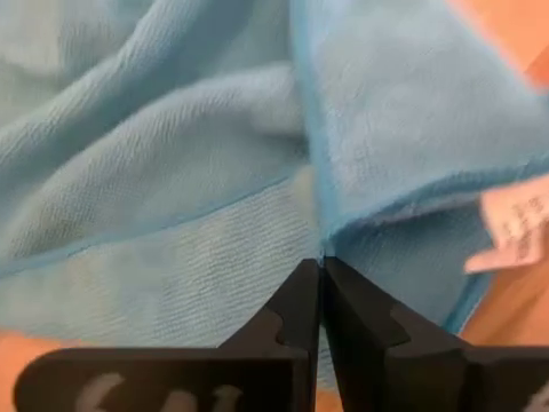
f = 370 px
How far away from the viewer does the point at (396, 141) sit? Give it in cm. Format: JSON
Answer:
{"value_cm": 11.8}
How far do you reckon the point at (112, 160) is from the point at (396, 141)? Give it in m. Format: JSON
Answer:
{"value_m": 0.098}
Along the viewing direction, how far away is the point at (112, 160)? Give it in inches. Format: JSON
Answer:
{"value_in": 5.2}
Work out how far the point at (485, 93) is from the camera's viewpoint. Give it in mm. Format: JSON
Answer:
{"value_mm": 118}
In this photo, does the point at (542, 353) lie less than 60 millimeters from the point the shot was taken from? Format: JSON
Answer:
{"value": true}
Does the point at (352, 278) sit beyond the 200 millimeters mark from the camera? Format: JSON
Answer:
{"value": false}
